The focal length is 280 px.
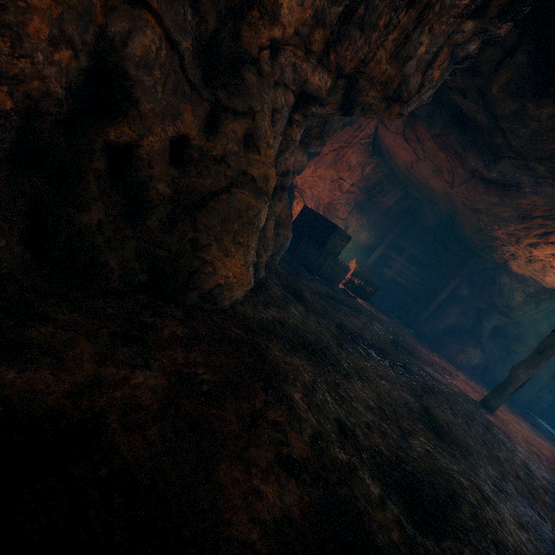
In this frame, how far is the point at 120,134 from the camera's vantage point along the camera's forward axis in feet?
6.82

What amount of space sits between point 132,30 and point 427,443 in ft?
15.1

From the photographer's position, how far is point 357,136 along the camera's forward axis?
945 cm

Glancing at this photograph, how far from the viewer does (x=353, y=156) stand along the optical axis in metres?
11.2

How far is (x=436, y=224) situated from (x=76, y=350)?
15.3m

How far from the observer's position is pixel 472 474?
116 inches

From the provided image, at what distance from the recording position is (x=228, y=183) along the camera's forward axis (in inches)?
114

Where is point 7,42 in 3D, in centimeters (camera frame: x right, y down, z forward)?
(-143, -125, 147)

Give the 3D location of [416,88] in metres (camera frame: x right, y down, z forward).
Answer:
(2.01, -2.73, 4.00)

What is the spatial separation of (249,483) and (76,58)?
2.72m

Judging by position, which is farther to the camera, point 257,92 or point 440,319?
point 440,319

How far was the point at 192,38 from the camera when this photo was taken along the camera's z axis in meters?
2.50

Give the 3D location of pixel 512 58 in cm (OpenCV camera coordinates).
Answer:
(339, -316, 401)

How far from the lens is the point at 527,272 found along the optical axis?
10.2 meters

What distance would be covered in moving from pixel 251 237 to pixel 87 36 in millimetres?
1868

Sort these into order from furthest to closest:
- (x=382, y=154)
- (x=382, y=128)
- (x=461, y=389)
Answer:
1. (x=382, y=154)
2. (x=382, y=128)
3. (x=461, y=389)

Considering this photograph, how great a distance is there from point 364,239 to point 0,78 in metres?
14.4

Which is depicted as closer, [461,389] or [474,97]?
[474,97]

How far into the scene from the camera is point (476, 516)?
2.16 metres

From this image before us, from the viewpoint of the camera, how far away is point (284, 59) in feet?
11.8

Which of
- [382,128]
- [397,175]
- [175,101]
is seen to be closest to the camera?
[175,101]

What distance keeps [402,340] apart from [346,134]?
7177mm

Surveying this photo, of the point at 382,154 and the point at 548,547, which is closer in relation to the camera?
the point at 548,547
